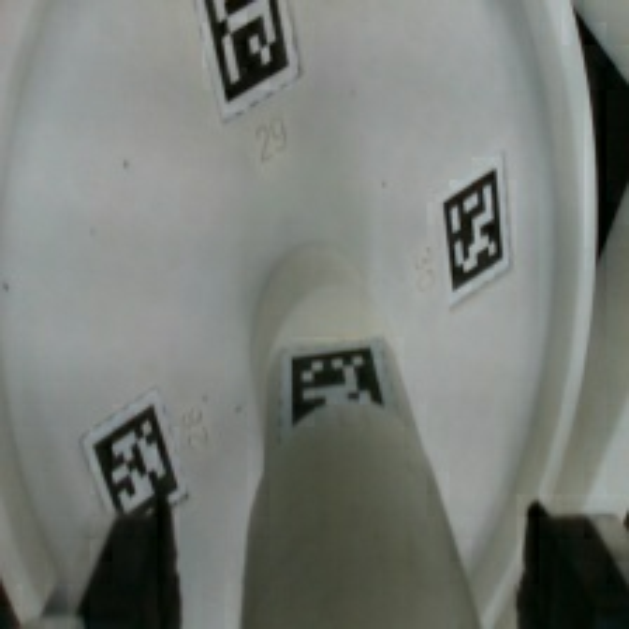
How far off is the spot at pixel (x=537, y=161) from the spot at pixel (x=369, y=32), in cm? 6.8
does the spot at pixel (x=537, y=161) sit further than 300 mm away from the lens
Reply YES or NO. NO
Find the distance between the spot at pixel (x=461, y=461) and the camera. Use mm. 176
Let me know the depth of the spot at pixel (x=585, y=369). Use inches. 6.8
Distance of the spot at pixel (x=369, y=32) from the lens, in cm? 13.7
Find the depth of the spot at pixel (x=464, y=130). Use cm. 15.1
